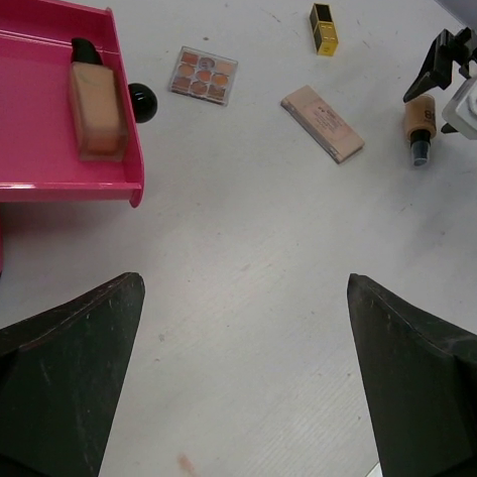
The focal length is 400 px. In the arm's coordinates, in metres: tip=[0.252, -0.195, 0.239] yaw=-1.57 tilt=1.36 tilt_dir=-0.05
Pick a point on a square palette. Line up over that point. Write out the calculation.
Square palette: pixel (203, 75)
Spot straight below the gripper: (199, 370)
Offset right in the image ≈ -0.021 m
Offset up in the image ≈ 0.334 m
Image right, in the arm's axes = (cos(yaw), sin(yaw)) = (cos(-1.57), sin(-1.57)) = (0.001, -1.000)
Image up, in the arm's axes = (-sin(yaw), cos(yaw)) = (1.000, 0.001)
Move = offset right × image right + offset up × image up = -0.021 × (0.001, -1.000) + 0.334 × (1.000, 0.001) = (0.334, 0.021) m
Goal = tip + move = (0.252, -0.195) + (0.334, 0.021) = (0.586, -0.174) m
Length of the move = √(0.334² + 0.021²) = 0.335 m
Already lined up (within 0.02 m)? 0.335 ≥ 0.02, so no
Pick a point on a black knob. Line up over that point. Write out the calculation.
Black knob: pixel (141, 103)
Spot straight below the gripper: (199, 370)
Offset right in the image ≈ -0.066 m
Offset up in the image ≈ 0.177 m
Image right, in the arm's axes = (cos(yaw), sin(yaw)) = (cos(-1.57), sin(-1.57)) = (0.001, -1.000)
Image up, in the arm's axes = (-sin(yaw), cos(yaw)) = (1.000, 0.001)
Move = offset right × image right + offset up × image up = -0.066 × (0.001, -1.000) + 0.177 × (1.000, 0.001) = (0.177, 0.066) m
Goal = tip + move = (0.252, -0.195) + (0.177, 0.066) = (0.429, -0.129) m
Length of the move = √(0.177² + 0.066²) = 0.189 m
Already lined up (within 0.02 m)? 0.189 ≥ 0.02, so no
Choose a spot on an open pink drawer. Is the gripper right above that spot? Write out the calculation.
Open pink drawer: pixel (3, 125)
Spot straight below the gripper: (199, 370)
Offset right in the image ≈ -0.155 m
Offset up in the image ≈ 0.139 m
Image right, in the arm's axes = (cos(yaw), sin(yaw)) = (cos(-1.57), sin(-1.57)) = (0.001, -1.000)
Image up, in the arm's axes = (-sin(yaw), cos(yaw)) = (1.000, 0.001)
Move = offset right × image right + offset up × image up = -0.155 × (0.001, -1.000) + 0.139 × (1.000, 0.001) = (0.139, 0.155) m
Goal = tip + move = (0.252, -0.195) + (0.139, 0.155) = (0.391, -0.040) m
Length of the move = √(0.139² + 0.155²) = 0.208 m
Lined up (within 0.02 m)? 0.208 ≥ 0.02, so no
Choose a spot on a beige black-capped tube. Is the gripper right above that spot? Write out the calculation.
Beige black-capped tube: pixel (97, 99)
Spot straight below the gripper: (199, 370)
Offset right in the image ≈ -0.095 m
Offset up in the image ≈ 0.163 m
Image right, in the arm's axes = (cos(yaw), sin(yaw)) = (cos(-1.57), sin(-1.57)) = (0.001, -1.000)
Image up, in the arm's axes = (-sin(yaw), cos(yaw)) = (1.000, 0.001)
Move = offset right × image right + offset up × image up = -0.095 × (0.001, -1.000) + 0.163 × (1.000, 0.001) = (0.163, 0.095) m
Goal = tip + move = (0.252, -0.195) + (0.163, 0.095) = (0.415, -0.100) m
Length of the move = √(0.163² + 0.095²) = 0.189 m
Lined up (within 0.02 m)? 0.189 ≥ 0.02, so no
